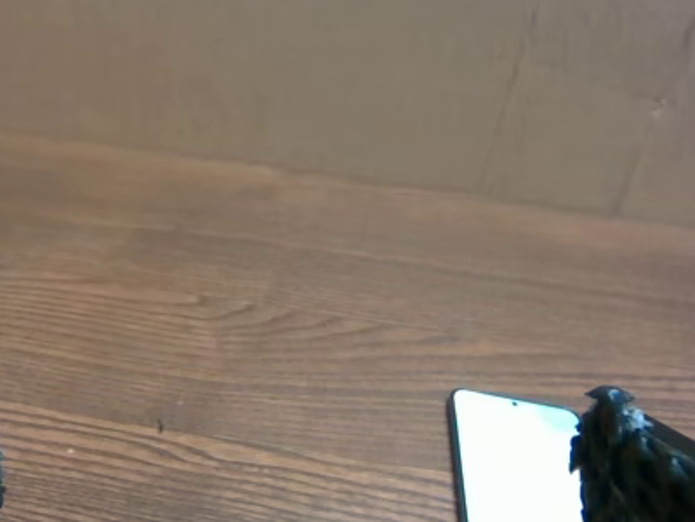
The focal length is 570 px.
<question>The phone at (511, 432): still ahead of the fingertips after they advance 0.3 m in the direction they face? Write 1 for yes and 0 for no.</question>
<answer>0</answer>
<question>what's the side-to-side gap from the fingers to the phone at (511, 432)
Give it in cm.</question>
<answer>For the phone at (511, 432): 13.7 cm to the right.</answer>
